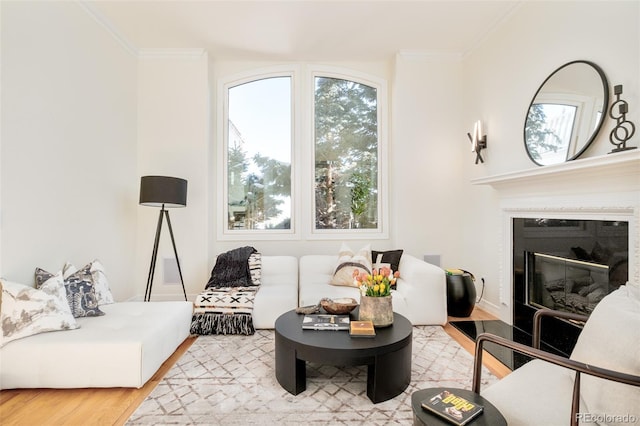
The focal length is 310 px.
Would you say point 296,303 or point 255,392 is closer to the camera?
point 255,392

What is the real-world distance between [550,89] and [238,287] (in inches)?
139

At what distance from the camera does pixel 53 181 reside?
106 inches

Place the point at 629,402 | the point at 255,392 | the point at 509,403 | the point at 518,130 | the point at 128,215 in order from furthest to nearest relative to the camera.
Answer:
the point at 128,215 > the point at 518,130 > the point at 255,392 > the point at 509,403 > the point at 629,402

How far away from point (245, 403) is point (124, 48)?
4175 mm

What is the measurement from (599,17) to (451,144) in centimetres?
201

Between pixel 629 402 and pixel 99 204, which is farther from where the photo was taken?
pixel 99 204

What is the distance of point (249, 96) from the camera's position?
14.8ft

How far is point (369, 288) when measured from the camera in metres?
2.24

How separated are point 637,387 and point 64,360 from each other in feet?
9.42

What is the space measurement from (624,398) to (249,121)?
14.6 ft

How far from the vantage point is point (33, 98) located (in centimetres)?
252

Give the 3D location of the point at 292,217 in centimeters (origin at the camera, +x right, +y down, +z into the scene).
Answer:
(-39, 6, 440)

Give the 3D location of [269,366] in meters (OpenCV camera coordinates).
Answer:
(-0.38, 1.16, 2.34)

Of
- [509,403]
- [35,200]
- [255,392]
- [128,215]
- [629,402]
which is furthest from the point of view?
[128,215]

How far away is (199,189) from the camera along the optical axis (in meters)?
4.12

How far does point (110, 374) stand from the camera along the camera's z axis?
6.52 feet

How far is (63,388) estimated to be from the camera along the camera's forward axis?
78.5 inches

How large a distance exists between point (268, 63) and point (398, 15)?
6.21 feet

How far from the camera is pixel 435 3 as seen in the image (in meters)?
3.16

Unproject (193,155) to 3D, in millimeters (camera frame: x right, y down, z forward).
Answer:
(-1691, -769, 4145)

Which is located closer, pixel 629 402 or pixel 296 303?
pixel 629 402

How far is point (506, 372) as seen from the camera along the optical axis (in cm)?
222
